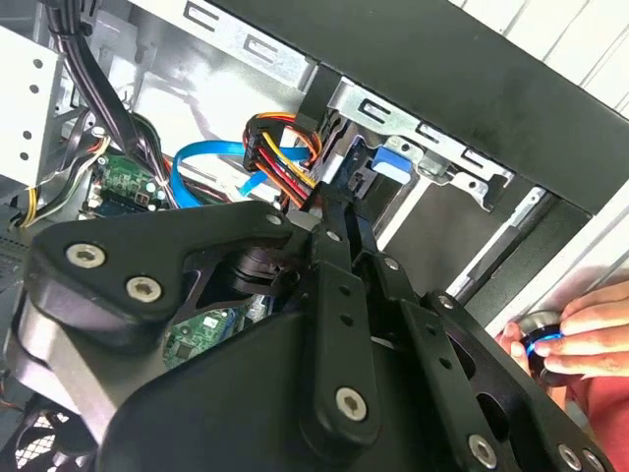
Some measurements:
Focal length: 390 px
Q1. What's the distance to point (160, 219) from the camera position?
A1. 87 mm

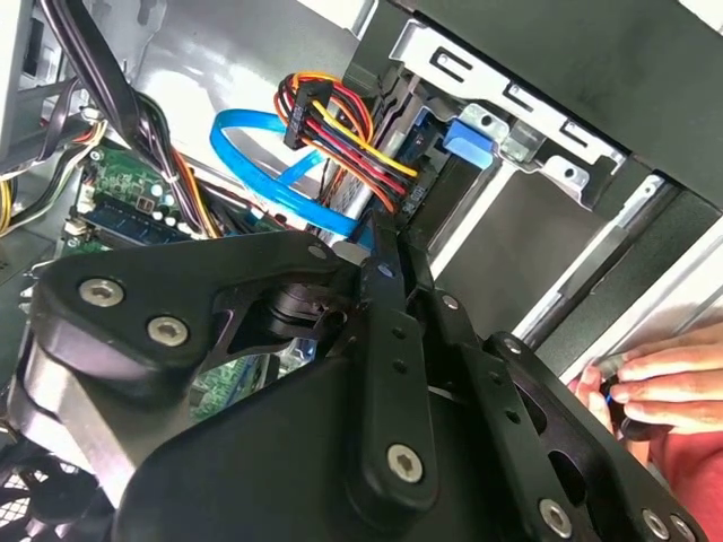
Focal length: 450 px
Q2. What's the distance to point (28, 417) from the camera position?
A2. 73 mm

